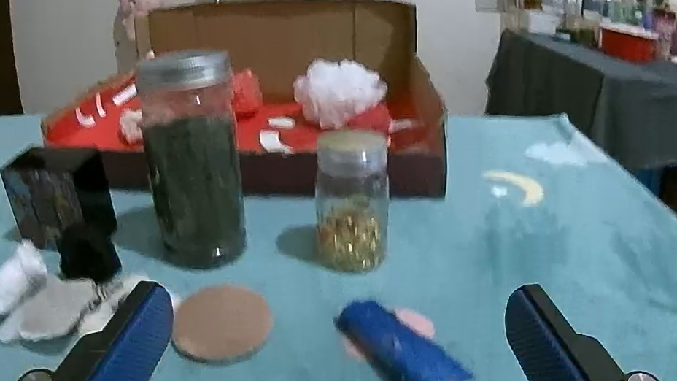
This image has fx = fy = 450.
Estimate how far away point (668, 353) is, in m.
0.175
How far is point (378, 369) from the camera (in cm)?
19.3
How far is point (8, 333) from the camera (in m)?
0.185
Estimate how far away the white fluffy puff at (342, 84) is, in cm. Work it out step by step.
True size ≈ 8.9 cm
Endpoints: (302, 110), (368, 68)
Apparent size = sqrt((368 - 302)^2 + (110 - 68)^2) = 78 px
Distance from the camera = focal length * true size / apparent size = 450 * 8.9 / 78 = 51.3 cm
